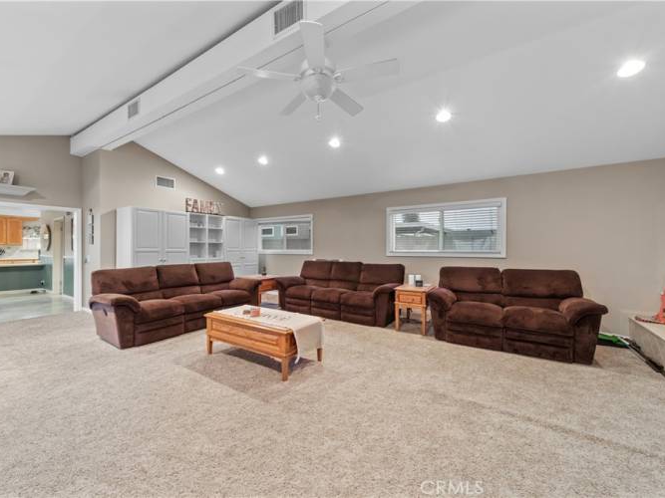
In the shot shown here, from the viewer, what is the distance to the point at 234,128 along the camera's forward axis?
16.0 ft

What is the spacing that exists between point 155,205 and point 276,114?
11.9 ft

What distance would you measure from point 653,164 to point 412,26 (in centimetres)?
375

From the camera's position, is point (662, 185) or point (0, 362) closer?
point (0, 362)

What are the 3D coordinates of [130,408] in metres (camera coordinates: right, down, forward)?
(-1.55, 1.22, 2.32)

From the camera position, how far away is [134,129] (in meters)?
4.56

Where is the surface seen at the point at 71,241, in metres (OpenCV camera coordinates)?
(-6.19, -0.18, 7.12)

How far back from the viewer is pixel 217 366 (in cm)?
316

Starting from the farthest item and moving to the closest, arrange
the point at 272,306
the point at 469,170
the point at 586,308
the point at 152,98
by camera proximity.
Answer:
the point at 272,306
the point at 469,170
the point at 152,98
the point at 586,308

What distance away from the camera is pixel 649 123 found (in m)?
3.47

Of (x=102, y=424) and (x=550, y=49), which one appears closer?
(x=102, y=424)

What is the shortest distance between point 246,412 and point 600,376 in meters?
3.29

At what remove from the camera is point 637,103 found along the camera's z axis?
324 centimetres

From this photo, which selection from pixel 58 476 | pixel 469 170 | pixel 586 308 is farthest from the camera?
pixel 469 170

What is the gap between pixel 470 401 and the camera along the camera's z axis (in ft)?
8.23

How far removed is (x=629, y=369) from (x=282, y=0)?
4.82m

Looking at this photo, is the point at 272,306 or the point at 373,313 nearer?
the point at 373,313

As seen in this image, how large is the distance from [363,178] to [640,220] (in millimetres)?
3915

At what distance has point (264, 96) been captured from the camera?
13.0 feet

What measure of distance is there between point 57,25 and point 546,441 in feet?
15.7

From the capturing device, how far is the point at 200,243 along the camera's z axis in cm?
698

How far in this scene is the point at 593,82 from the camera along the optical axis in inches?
120

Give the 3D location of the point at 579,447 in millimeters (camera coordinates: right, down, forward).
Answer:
(1538, 1242, 1969)
